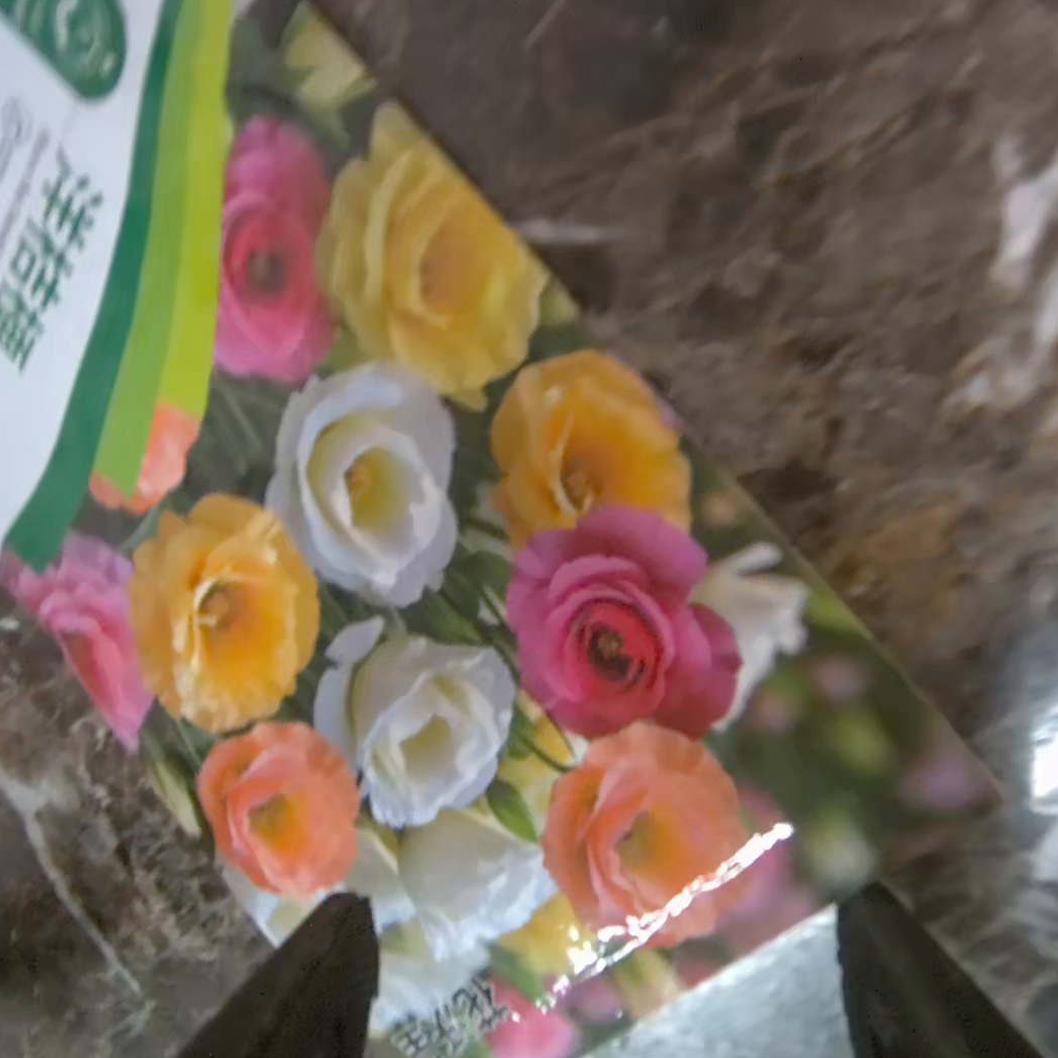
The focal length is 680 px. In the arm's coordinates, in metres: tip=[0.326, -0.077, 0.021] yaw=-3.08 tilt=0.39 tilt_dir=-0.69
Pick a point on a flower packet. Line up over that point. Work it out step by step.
Flower packet: pixel (461, 658)
Going straight down, the gripper lands at: (624, 878)
Offset right in the picture ≈ -0.026 m
Offset up in the picture ≈ 0.031 m
Picture right, in the arm's axes = (cos(yaw), sin(yaw)) = (cos(-3.08), sin(-3.08)) = (-0.998, -0.062)
Picture up, in the arm's axes = (-sin(yaw), cos(yaw)) = (0.062, -0.998)
Move = offset right · picture right + offset up · picture up = -0.026 · (-0.998, -0.062) + 0.031 · (0.062, -0.998) = (0.028, -0.029) m
Goal = tip + move = (0.326, -0.077) + (0.028, -0.029) = (0.354, -0.106) m
Distance to move = √(0.028² + (-0.029)²) = 0.040 m
Lined up before moving (within 0.02 m)? 0.040 ≥ 0.02, so no
